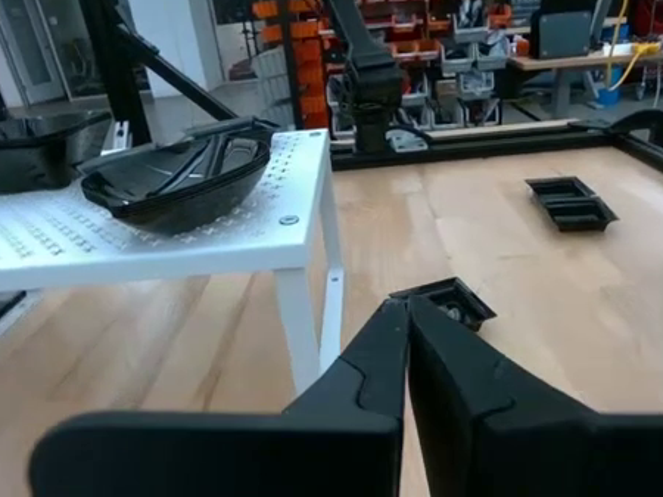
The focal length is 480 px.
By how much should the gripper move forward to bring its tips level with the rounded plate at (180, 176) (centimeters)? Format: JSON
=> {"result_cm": 12.6}
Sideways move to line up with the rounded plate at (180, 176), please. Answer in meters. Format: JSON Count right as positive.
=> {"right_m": -0.094}
